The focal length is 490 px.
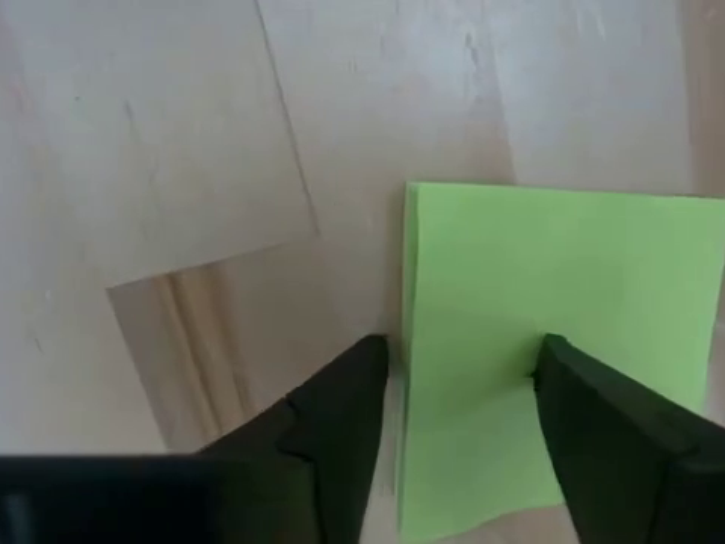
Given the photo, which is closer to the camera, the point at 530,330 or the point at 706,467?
the point at 706,467

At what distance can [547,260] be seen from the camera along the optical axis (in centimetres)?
9.8

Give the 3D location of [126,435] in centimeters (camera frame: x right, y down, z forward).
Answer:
(-4.4, 3.1, 9.7)

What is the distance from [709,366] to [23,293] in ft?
0.467

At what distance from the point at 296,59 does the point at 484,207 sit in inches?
1.71

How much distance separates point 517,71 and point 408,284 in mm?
46

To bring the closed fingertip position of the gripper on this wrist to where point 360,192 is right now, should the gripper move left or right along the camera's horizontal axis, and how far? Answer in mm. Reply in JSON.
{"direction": "left", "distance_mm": 22}

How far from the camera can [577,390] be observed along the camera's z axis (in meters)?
0.078

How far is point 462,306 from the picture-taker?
0.098 m

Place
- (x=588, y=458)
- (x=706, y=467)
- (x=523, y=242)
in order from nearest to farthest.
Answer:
(x=706, y=467) → (x=588, y=458) → (x=523, y=242)

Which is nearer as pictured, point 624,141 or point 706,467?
point 706,467

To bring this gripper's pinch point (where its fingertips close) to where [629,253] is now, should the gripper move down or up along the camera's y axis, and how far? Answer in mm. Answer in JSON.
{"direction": "up", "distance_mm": 23}

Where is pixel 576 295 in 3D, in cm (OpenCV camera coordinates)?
(4.6, 0.5, 10.0)

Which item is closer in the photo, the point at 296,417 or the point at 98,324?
the point at 296,417

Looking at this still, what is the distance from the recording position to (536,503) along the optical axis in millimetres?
110

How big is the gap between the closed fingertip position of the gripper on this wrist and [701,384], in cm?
5.9

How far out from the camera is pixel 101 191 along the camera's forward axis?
88mm

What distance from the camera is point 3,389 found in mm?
93

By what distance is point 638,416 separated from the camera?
0.064m

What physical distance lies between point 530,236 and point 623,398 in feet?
0.125

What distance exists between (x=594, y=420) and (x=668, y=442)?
16mm

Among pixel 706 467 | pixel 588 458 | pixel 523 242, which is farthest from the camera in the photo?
pixel 523 242

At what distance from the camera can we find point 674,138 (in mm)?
95

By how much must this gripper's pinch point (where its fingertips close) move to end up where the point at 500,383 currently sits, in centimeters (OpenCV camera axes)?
(0.8, 0.5, -0.5)

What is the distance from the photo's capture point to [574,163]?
9.4cm

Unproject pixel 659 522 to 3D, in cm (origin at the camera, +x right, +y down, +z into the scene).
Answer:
(3.7, 3.1, 5.7)

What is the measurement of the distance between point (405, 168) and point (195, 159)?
0.037m
